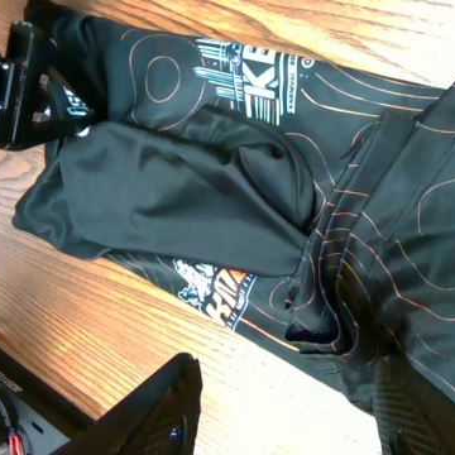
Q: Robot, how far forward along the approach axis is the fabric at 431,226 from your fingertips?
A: Around 11.8 centimetres.
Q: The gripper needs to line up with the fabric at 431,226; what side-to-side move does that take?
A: Right 7.3 centimetres.
